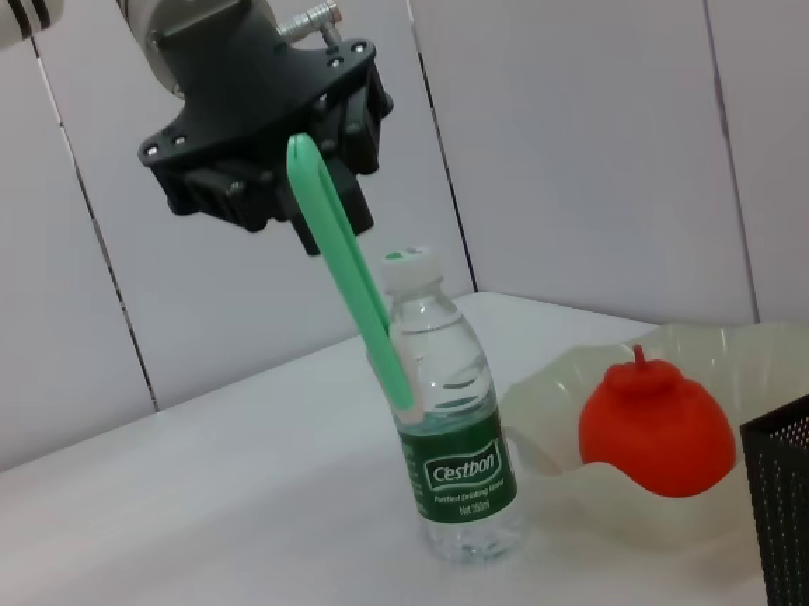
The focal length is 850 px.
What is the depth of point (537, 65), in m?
0.816
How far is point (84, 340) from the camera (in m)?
0.866
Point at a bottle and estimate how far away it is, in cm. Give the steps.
Position in the image: (454, 450)
Endpoints: (408, 248), (481, 560)
Apparent size = √((481 - 408)² + (560 - 248)²) = 320 px
Physical size ≈ 17.7 cm
Depth = focal length · physical size / apparent size = 850 · 17.7 / 320 = 47.0 cm
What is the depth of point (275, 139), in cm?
34.8
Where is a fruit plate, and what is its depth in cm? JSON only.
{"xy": [755, 366], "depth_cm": 55.5}
